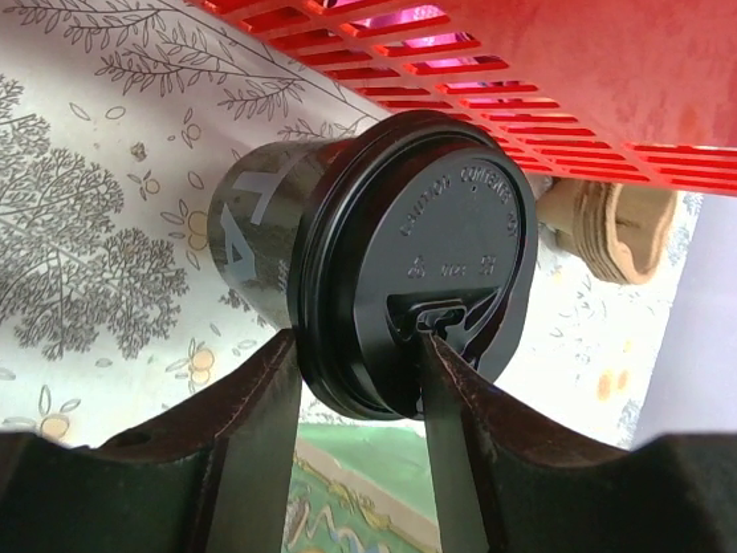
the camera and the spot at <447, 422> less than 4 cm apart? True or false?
False
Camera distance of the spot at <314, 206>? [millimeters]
Approximately 128 mm
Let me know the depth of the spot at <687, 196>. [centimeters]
Approximately 57.6 cm
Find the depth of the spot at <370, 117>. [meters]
Approximately 0.272 m
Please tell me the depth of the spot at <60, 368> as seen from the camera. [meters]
Approximately 0.192 m
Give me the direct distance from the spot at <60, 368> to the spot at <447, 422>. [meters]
Approximately 0.161 m
